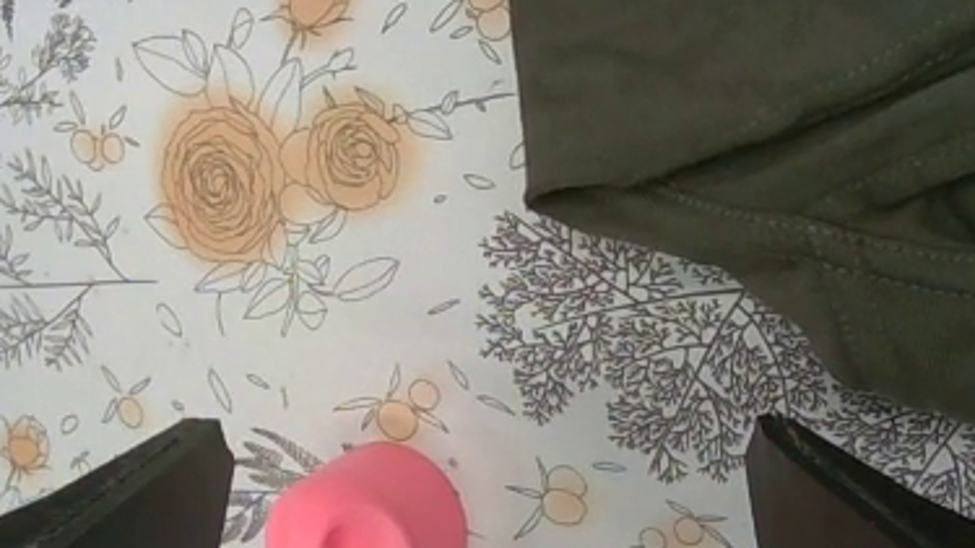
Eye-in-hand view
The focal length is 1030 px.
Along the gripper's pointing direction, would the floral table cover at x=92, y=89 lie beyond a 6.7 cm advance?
Yes
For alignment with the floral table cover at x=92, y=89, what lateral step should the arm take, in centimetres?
My estimate is 11.0 cm to the left.
